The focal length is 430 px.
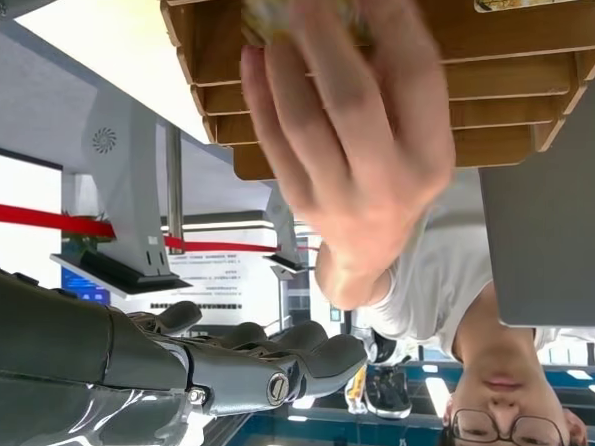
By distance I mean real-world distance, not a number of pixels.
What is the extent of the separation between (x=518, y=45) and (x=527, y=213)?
0.494 ft

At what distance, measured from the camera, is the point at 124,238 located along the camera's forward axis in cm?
143.7

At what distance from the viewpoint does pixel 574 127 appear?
0.344m

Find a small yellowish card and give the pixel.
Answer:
(290, 3)

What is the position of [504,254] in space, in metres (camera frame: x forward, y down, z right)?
(0.327, 0.023, 0.147)

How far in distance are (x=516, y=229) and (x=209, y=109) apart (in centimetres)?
23.5

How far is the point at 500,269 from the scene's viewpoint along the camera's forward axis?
1.063 ft

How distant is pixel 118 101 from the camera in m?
1.472

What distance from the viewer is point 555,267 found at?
0.319m

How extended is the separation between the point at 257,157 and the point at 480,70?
0.466 feet

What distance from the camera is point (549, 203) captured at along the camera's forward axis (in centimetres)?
33.1

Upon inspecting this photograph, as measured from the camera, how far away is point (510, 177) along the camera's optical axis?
0.339 metres

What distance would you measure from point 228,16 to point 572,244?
277 mm

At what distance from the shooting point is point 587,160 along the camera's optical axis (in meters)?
0.336

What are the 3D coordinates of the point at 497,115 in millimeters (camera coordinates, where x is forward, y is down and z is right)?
(261, -62, 114)
